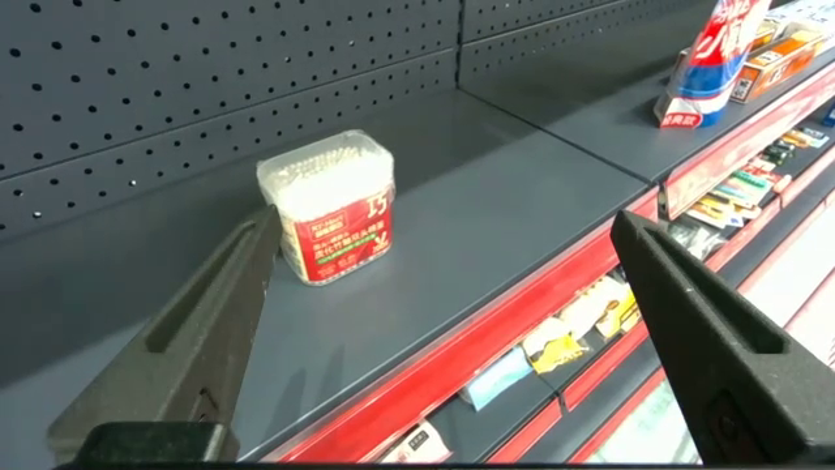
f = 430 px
Set the gripper width for the red label at (346, 236): how wide is it?
1. 124 millimetres
2. 72 millimetres
3. 212 millimetres
2. 72 millimetres
depth from camera for the red label at (346, 236)
1. 322 millimetres
2. 560 millimetres
1. 322 millimetres
